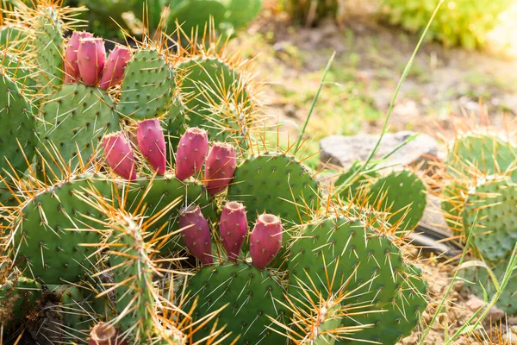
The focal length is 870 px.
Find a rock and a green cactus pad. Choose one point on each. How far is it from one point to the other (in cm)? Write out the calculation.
Rock: pixel (389, 143), depth ≈ 127.8 cm
Green cactus pad: pixel (354, 265), depth ≈ 69.3 cm
Gap across the image ≈ 16.4 cm
Depth gap = 127.8 - 69.3 = 58.5 cm
Distance = √(gap across the image² + depth gap²) = √(16.4² + 58.5²) = 60.8 cm
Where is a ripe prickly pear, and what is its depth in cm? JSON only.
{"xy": [196, 233], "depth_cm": 69.6}
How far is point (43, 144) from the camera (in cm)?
78.1
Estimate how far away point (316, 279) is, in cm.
70.3
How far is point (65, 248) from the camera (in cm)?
67.6
